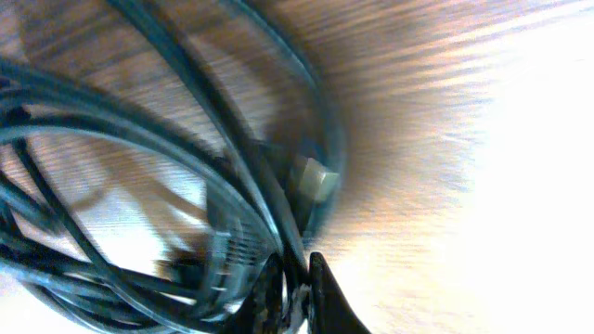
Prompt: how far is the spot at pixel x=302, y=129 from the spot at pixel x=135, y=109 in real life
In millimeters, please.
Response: 66

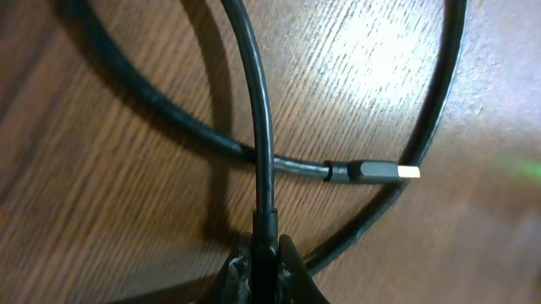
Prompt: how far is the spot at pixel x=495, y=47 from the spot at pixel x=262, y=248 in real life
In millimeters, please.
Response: 147

